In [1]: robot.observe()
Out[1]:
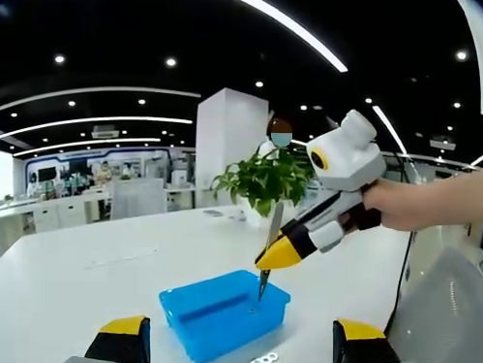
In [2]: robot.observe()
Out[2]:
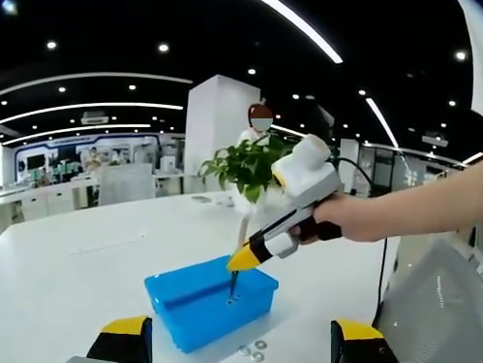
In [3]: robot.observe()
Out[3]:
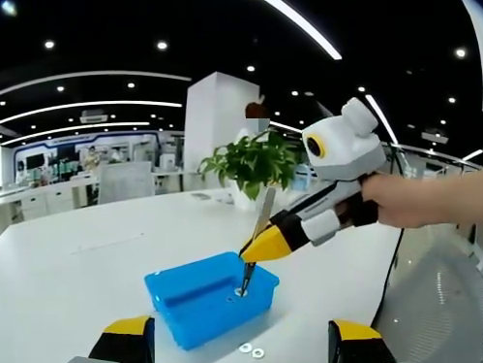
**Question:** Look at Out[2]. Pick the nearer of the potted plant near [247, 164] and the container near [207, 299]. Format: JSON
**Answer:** {"estimate": "container"}

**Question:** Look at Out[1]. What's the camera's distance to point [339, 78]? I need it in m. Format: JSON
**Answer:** {"estimate_m": 2.65}

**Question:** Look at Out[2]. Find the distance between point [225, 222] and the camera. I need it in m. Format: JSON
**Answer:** {"estimate_m": 0.73}

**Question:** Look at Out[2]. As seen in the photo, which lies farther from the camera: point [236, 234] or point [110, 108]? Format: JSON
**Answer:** {"estimate": "point [110, 108]"}

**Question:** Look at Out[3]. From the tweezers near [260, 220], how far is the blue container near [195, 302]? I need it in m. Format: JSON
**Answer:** {"estimate_m": 0.19}

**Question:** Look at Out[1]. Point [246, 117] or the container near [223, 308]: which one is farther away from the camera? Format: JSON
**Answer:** {"estimate": "point [246, 117]"}

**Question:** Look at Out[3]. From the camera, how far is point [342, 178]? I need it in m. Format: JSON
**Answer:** {"estimate_m": 0.19}

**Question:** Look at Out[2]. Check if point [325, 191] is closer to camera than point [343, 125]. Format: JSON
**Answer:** {"estimate": true}

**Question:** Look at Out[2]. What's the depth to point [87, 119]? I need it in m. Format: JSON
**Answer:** {"estimate_m": 3.91}

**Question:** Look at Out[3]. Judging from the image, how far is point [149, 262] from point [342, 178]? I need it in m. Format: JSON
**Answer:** {"estimate_m": 0.41}

